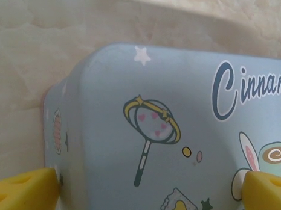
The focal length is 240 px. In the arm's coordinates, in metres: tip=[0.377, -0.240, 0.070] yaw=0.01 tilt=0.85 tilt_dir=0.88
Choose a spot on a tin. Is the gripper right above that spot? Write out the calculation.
Tin: at (159, 130)
Going straight down, the gripper lands at: (151, 182)
Error right in the picture ≈ -0.013 m, after correcting for the viewing angle (in raw pixels, the point is right of the landing spot)
Error up in the picture ≈ 0.020 m
Picture right, in the arm's axes = (cos(yaw), sin(yaw)) = (cos(0.01), sin(0.01)) = (1.000, 0.010)
Picture up, in the arm's axes = (-sin(yaw), cos(yaw)) = (-0.010, 1.000)
Move = error right × picture right + error up × picture up = -0.013 × (1.000, 0.010) + 0.020 × (-0.010, 1.000) = (-0.013, 0.020) m
Target = tip + move = (0.377, -0.240) + (-0.013, 0.020) = (0.364, -0.220) m
Distance to move = √((-0.013)² + 0.020²) = 0.024 m
Lined up (within 0.02 m)? 0.024 ≥ 0.02, so no
